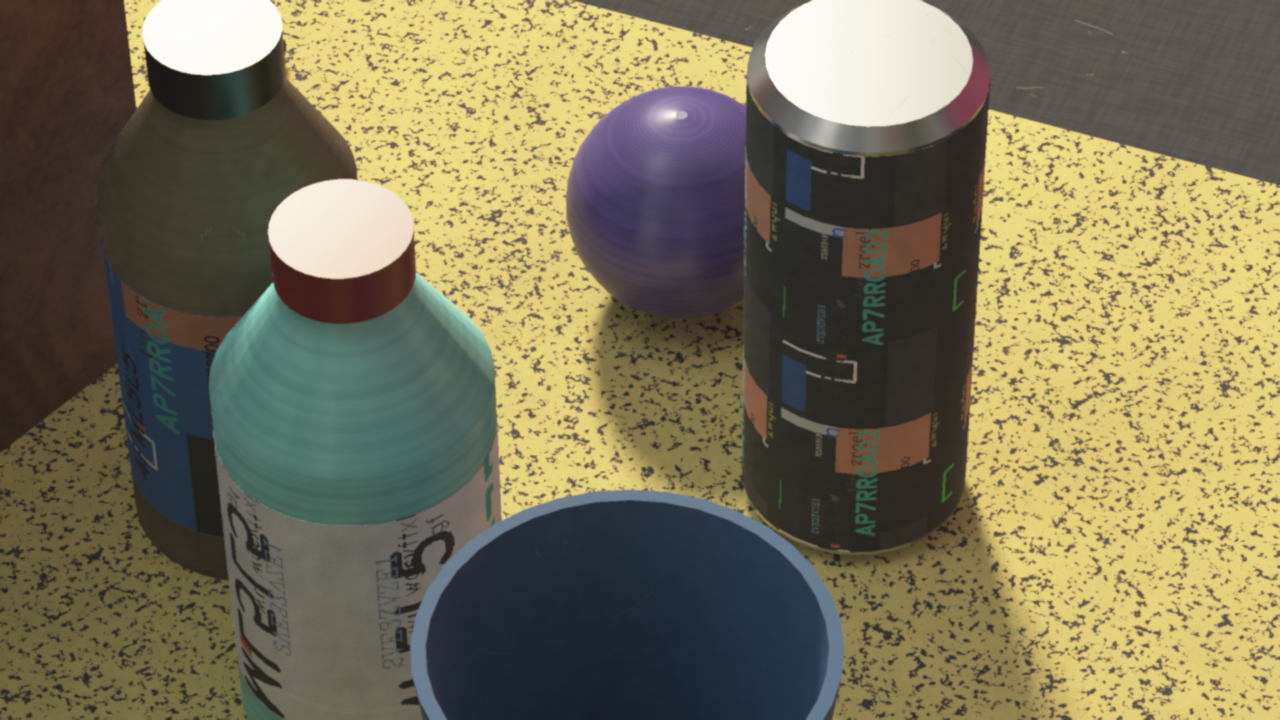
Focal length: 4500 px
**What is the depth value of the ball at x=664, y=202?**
107.3 cm.

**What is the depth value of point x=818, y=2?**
99.1 cm.

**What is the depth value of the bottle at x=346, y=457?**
93.7 cm.

